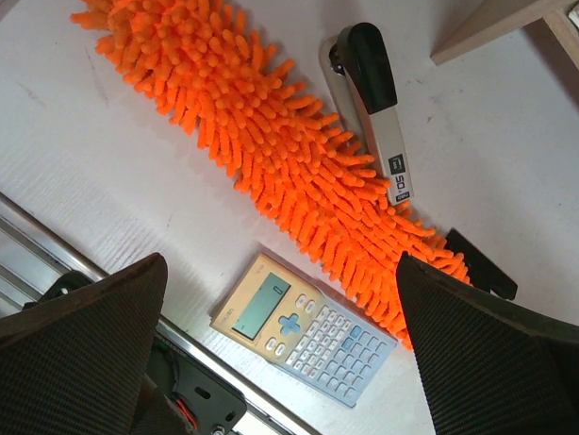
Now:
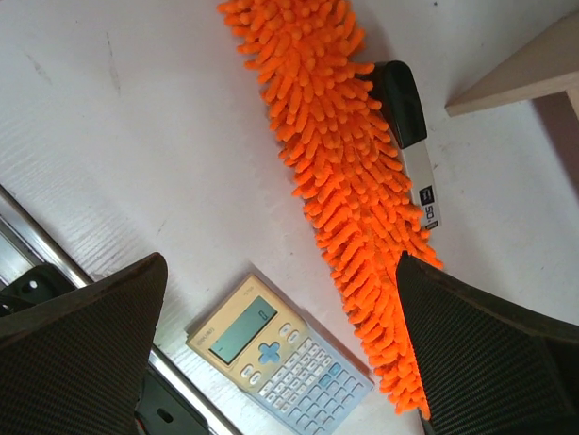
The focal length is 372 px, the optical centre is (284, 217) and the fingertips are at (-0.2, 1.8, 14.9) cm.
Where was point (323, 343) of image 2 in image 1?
[341, 309]
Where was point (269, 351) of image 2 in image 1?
[289, 323]
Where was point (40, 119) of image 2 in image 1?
[41, 141]
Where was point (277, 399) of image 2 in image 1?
[304, 366]
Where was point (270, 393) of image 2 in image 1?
[296, 361]
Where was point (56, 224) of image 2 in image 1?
[74, 234]
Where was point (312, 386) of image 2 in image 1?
[336, 350]
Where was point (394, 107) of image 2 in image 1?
[367, 70]
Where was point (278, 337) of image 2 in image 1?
[295, 308]
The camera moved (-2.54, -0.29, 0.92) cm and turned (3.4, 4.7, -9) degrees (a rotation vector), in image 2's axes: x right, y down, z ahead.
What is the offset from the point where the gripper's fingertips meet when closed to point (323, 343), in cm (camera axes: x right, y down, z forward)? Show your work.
Same point in image 1: (341, 309)
Lens distortion: small
With the camera's turn undone = (341, 309) rotated by (-3.4, -4.7, 9) degrees = (294, 337)
Shift in x = 294 - 323 = -29 px
Pixels from centre = 294 - 284 = 10 px
Depth = (focal length · move right - pixels from centre · move ahead) / shift = (372 · (-2.54) - 10 · 0.92) / (-29) = (-944.88 - 9.2) / (-29) = -954.08 / (-29) = 32.9 cm
Right of the camera = (x - centre x) · depth / focal length = (323 - 284) · 32.9 / 372 = 3.4 cm
Down from the camera = (y - centre y) · depth / focal length = (343 - 217) · 32.9 / 372 = 11.1 cm
From the fingertips = (right, down, depth) - fingertips = (3.4, 11.1, 32.9) - (-0.2, 1.8, 14.9) = (3.6, 9.3, 18.0) cm
Between the fingers? no
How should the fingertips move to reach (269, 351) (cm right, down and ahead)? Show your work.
Same point in image 1: (289, 323)
Lens distortion: small
With the camera's turn undone = (289, 323) rotated by (-3.4, -4.7, 9) degrees = (240, 345)
Shift in x = 240 - 269 = -29 px
Pixels from centre = 240 - 284 = -44 px
Depth = (focal length · move right - pixels from centre · move ahead) / shift = (372 · (-2.54) - (-44) · 0.92) / (-29) = (-944.88 - (-40.48)) / (-29) = -904.4 / (-29) = 31.2 cm
Right of the camera = (x - centre x) · depth / focal length = (269 - 284) · 31.2 / 372 = -1.3 cm
Down from the camera = (y - centre y) · depth / focal length = (351 - 217) · 31.2 / 372 = 11.2 cm
From the fingertips = (right, down, depth) - fingertips = (-1.3, 11.2, 31.2) - (-0.2, 1.8, 14.9) = (-1.1, 9.4, 16.3) cm
Between the fingers? no
